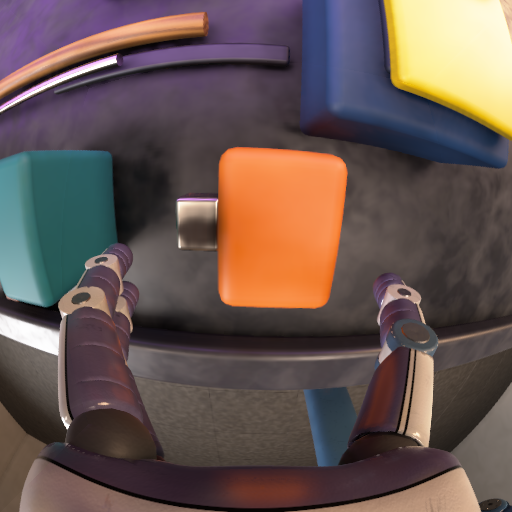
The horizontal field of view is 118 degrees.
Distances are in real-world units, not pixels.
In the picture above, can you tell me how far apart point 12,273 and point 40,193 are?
59 mm

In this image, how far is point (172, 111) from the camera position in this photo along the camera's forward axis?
176 millimetres

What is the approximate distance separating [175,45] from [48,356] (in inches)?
92.21

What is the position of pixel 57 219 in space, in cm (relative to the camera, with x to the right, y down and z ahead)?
(-12.8, -2.4, 12.3)

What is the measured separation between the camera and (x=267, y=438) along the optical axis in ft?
5.60

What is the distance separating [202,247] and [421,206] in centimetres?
21.0

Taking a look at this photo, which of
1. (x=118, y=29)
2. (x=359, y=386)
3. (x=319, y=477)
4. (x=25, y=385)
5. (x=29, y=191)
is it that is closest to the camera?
(x=319, y=477)

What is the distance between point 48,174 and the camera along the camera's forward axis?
0.11m

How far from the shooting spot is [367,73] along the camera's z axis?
0.09 m

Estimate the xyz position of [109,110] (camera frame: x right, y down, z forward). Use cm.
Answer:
(-13.4, -13.3, 17.1)

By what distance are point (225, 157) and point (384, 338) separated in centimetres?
10.0

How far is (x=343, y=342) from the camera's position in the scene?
0.23 meters

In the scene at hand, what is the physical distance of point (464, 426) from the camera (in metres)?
2.07

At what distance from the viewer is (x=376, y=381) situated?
0.202ft

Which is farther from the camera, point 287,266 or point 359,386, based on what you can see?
point 359,386

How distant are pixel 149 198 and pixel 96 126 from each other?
92mm

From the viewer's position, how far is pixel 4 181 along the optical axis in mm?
87

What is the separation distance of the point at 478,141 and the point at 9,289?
0.33 metres

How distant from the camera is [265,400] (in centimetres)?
150.2

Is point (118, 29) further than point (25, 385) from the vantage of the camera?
No

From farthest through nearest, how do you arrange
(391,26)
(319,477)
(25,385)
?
(25,385)
(391,26)
(319,477)

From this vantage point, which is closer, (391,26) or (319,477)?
(319,477)

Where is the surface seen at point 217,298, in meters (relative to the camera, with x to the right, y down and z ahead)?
(-0.037, 0.041, 0.236)
